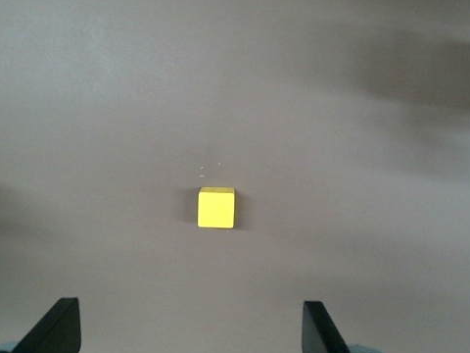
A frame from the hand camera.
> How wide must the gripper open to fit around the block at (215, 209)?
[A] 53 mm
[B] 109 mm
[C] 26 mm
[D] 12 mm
A
